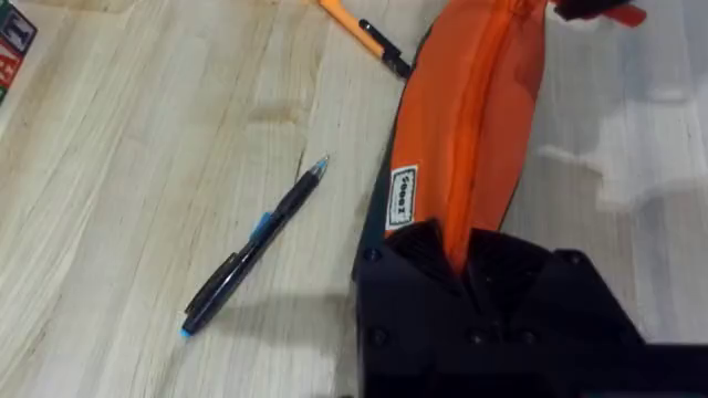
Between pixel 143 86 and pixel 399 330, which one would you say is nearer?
pixel 399 330

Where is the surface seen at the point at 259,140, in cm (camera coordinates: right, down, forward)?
(-6.7, -4.6, 29.6)

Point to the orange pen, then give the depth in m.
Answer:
[361, 27], 0.320 m

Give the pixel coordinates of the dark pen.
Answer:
[252,245]

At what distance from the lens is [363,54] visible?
12.61 inches

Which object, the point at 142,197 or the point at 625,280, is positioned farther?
the point at 142,197

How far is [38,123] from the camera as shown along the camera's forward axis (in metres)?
0.307

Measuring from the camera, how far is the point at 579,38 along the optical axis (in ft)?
1.054

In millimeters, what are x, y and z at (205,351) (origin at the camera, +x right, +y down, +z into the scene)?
(-89, 90, 247)

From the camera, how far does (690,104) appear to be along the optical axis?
0.299 meters

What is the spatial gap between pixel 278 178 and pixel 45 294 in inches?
6.58

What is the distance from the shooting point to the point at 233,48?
0.327 meters

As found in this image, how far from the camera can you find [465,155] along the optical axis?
0.184 meters

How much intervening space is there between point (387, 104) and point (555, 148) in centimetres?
12.5

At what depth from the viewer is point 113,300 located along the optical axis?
0.850 feet

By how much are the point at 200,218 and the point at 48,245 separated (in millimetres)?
104

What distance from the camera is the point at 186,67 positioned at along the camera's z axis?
321mm

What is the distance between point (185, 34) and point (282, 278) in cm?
22.1

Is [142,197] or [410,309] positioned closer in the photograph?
[410,309]

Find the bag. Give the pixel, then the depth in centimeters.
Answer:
[470, 122], 18.7 centimeters
